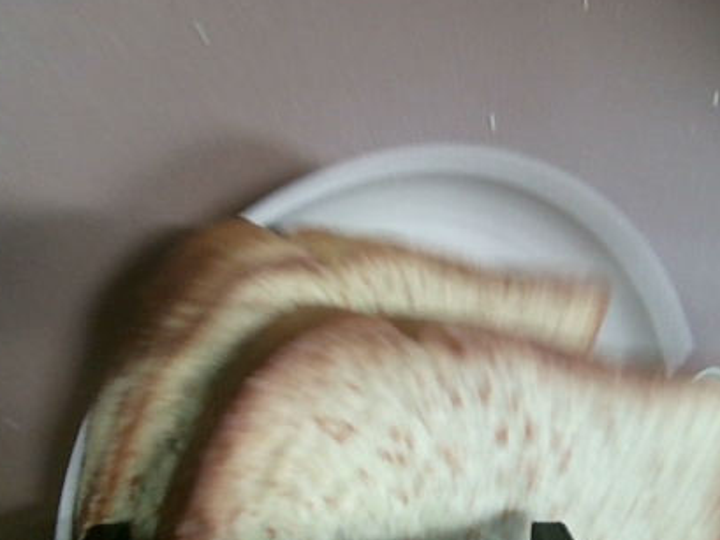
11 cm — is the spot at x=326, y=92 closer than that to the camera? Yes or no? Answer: no
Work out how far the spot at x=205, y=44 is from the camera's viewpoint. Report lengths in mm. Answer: 177 mm or so.
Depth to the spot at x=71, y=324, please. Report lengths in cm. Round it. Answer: That's 16 cm.
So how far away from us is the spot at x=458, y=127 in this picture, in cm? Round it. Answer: I'd say 25 cm.
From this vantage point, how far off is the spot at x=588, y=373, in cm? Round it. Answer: Estimated at 19 cm.
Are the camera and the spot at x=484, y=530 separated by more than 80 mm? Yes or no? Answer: yes
